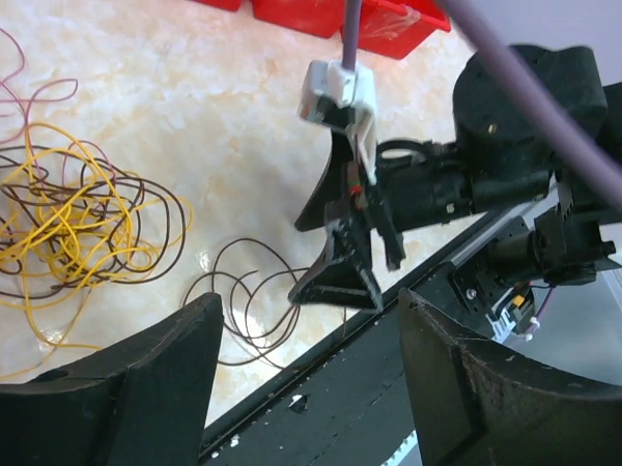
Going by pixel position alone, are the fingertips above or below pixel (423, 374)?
The fingertips appear above pixel (423, 374) in the image.
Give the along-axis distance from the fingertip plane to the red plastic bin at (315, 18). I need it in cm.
The red plastic bin at (315, 18) is 40.9 centimeters ahead.
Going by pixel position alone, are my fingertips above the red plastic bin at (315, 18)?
No.
